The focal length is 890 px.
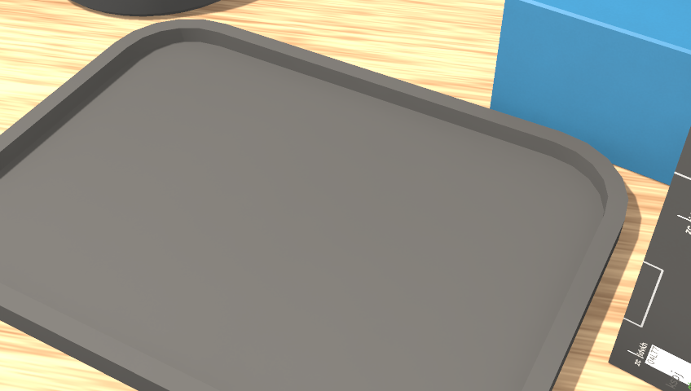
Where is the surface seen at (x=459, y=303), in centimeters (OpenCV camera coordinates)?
(4.1, 3.9, 32.0)

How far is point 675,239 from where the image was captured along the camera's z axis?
25.5cm

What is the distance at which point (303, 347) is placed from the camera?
0.31 m

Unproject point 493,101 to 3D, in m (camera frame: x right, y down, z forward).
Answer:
(0.064, -0.041, 0.389)

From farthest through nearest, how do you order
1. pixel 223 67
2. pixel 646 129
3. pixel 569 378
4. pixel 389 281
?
pixel 223 67
pixel 646 129
pixel 389 281
pixel 569 378

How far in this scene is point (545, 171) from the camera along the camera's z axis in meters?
0.37

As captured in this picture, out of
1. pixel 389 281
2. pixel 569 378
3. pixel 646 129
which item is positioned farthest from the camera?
pixel 646 129

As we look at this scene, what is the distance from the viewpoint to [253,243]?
0.34 m

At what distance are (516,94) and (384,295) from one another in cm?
11.4

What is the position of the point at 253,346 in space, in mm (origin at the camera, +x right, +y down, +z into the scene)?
(-31, 52, 307)

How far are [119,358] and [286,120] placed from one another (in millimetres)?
139

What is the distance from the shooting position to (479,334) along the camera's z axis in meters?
0.31

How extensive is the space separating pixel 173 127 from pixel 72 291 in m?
0.09

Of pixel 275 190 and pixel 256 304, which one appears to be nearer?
pixel 256 304

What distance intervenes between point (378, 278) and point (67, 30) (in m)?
0.22

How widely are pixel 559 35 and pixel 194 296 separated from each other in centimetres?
17.2

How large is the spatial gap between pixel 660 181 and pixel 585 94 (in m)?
0.05

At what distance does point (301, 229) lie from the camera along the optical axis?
13.60 inches

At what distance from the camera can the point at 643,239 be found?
34.5 centimetres

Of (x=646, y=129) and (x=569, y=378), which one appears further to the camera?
(x=646, y=129)

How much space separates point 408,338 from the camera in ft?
1.01

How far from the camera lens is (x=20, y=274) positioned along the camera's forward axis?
0.33 m

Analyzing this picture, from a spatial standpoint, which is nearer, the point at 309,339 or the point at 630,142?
the point at 309,339
